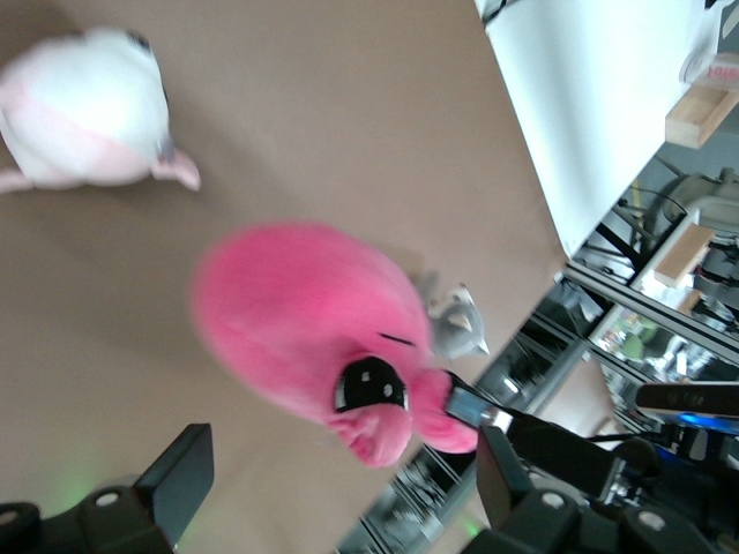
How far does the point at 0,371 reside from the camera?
489 mm

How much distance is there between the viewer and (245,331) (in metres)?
0.328

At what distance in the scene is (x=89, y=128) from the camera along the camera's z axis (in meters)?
0.301

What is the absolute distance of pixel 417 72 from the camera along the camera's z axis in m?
0.637

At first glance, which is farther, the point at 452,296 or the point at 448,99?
the point at 452,296

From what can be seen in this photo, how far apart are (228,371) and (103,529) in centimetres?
62.2

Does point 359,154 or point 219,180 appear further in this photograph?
point 359,154

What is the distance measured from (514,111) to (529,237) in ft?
1.103

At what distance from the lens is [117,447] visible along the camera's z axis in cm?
62.8

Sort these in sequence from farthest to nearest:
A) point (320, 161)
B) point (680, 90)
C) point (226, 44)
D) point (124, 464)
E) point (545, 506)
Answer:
point (680, 90) > point (124, 464) > point (320, 161) > point (226, 44) > point (545, 506)

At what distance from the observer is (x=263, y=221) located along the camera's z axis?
23.70 inches

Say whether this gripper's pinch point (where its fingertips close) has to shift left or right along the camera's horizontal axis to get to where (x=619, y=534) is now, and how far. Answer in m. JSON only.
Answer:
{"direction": "right", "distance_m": 0.064}

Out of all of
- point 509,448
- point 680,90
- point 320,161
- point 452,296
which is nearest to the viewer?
point 509,448

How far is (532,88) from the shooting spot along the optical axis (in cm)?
80.2

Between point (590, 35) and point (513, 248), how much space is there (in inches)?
17.42

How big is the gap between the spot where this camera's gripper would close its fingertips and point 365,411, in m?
0.145

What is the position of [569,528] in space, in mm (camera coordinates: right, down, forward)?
(43, 53, 96)

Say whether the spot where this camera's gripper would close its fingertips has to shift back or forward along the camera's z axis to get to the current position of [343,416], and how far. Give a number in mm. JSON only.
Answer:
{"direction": "forward", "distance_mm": 149}

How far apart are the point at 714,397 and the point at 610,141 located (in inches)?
36.71

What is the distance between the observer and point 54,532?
0.100m

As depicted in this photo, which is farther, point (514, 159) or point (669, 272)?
point (669, 272)

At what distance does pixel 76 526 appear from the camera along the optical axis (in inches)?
3.87

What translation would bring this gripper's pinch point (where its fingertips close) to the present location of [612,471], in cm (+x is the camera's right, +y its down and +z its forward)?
(16.9, 6.4, 13.0)

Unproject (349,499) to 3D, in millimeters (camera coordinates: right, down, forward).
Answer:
(-60, 545, 1118)

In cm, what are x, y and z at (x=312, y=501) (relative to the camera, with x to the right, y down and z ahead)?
(-13.8, 50.0, 101.4)

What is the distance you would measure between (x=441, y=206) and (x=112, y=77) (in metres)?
0.588

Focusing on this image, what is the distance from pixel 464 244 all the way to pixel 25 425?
0.750 metres
